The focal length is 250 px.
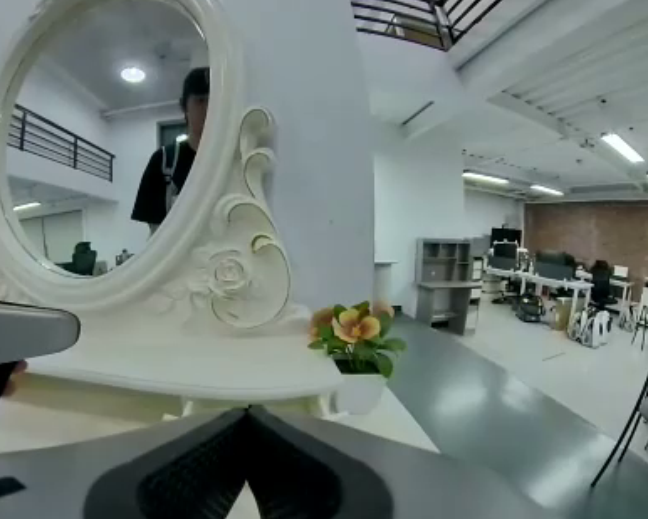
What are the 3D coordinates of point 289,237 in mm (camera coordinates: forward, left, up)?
(381, 50, 33)

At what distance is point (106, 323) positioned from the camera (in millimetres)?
280

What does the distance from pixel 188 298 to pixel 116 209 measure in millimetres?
4184

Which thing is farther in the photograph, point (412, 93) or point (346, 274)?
point (412, 93)

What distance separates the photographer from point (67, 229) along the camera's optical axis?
269.2cm

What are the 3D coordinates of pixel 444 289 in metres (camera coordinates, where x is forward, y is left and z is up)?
(3.583, -1.690, -0.395)

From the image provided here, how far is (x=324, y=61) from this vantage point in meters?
0.378

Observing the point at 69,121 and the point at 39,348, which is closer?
the point at 39,348

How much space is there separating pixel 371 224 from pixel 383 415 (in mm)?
284

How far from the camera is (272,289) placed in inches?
13.39

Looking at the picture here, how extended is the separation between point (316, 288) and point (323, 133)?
0.786 feet

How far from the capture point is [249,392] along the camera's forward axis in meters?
0.212

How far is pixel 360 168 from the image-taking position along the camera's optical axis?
0.409 m

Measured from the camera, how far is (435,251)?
3660 mm

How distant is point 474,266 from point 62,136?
6426 millimetres

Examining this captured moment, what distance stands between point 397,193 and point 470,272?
5.281ft

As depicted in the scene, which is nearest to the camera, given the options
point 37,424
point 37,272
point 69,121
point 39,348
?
point 39,348

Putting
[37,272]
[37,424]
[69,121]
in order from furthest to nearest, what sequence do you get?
[69,121], [37,272], [37,424]

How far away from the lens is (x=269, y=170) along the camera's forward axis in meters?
0.345

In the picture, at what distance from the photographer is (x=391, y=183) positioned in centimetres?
352.2

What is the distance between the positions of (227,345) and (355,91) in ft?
1.462

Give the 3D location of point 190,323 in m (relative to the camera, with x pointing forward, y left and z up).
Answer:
(0.319, 0.187, -0.091)

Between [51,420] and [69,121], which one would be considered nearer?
[51,420]
